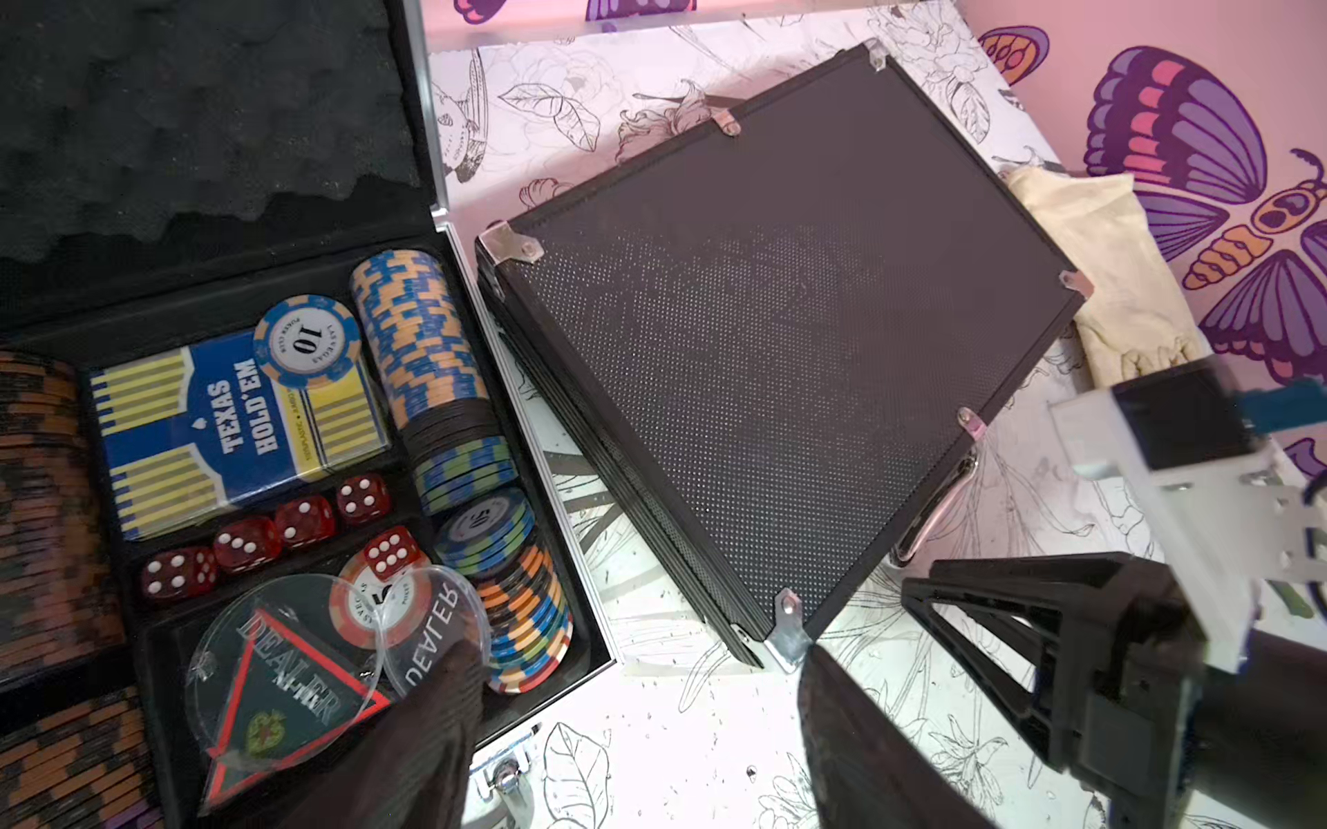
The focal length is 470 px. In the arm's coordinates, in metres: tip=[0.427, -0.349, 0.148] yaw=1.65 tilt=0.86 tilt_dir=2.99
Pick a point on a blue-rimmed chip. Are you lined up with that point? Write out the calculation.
Blue-rimmed chip: pixel (306, 335)
Spot straight below the gripper: (576, 633)
Gap right in the image ≈ -0.118 m
Gap up in the image ≈ 0.109 m
Image right, in the arm's axes = (cos(yaw), sin(yaw)) = (cos(1.65), sin(1.65)) = (-0.079, 0.997)
Image up, in the arm's axes = (-sin(yaw), cos(yaw)) = (-0.997, -0.079)
Move = gap right · image right + gap up · image up = -0.118 · (-0.079, 0.997) + 0.109 · (-0.997, -0.079) = (-0.099, -0.126) m
New position = tip + move = (0.427, -0.349) + (-0.099, -0.126) = (0.328, -0.475) m
Length of the move = √((-0.099)² + (-0.126)²) = 0.160 m
Lined up (within 0.02 m)? 0.160 ≥ 0.02, so no
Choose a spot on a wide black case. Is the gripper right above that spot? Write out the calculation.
Wide black case: pixel (795, 286)
Spot straight below the gripper: (576, 633)
Gap right in the image ≈ 0.094 m
Gap up in the image ≈ 0.143 m
Image right, in the arm's axes = (cos(yaw), sin(yaw)) = (cos(1.65), sin(1.65)) = (-0.079, 0.997)
Image up, in the arm's axes = (-sin(yaw), cos(yaw)) = (-0.997, -0.079)
Move = gap right · image right + gap up · image up = 0.094 · (-0.079, 0.997) + 0.143 · (-0.997, -0.079) = (-0.150, 0.082) m
New position = tip + move = (0.427, -0.349) + (-0.150, 0.082) = (0.277, -0.267) m
Length of the move = √((-0.150)² + 0.082²) = 0.171 m
Lined up (within 0.02 m)? 0.171 ≥ 0.02, so no
